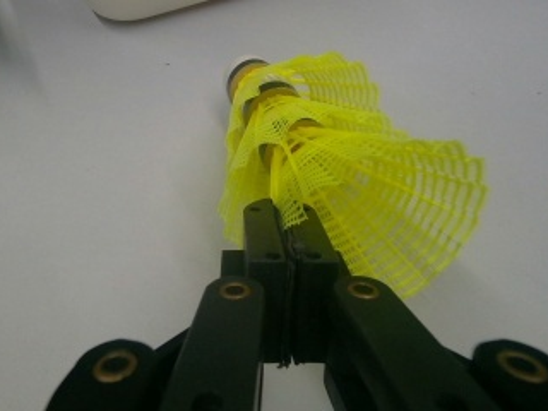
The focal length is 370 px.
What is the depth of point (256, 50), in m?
0.230
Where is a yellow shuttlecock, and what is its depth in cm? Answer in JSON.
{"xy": [393, 187], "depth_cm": 13.5}
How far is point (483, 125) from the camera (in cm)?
18.6
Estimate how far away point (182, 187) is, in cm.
16.8
